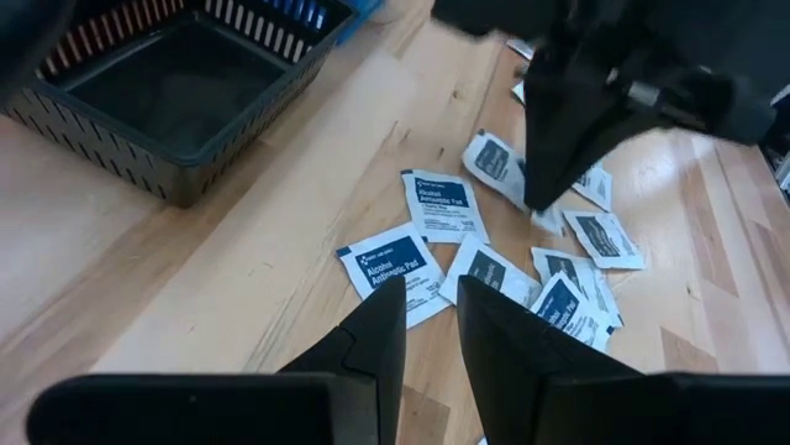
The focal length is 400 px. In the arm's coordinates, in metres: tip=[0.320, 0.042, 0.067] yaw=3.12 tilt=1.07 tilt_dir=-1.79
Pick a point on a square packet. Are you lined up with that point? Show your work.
Square packet: pixel (441, 207)
Spot straight below the gripper: (360, 383)
Offset right in the picture ≈ 0.043 m
Offset up in the picture ≈ 0.107 m
Picture right, in the arm's axes = (cos(yaw), sin(yaw)) = (cos(3.12), sin(3.12)) = (-1.000, 0.022)
Picture up, in the arm's axes = (-sin(yaw), cos(yaw)) = (-0.022, -1.000)
Move = offset right × picture right + offset up × picture up = 0.043 × (-1.000, 0.022) + 0.107 × (-0.022, -1.000) = (-0.045, -0.106) m
Target = tip + move = (0.320, 0.042) + (-0.045, -0.106) = (0.275, -0.064) m
Distance to move = √((-0.045)² + (-0.106)²) = 0.115 m
Lined up (within 0.02 m)? 0.115 ≥ 0.02, so no
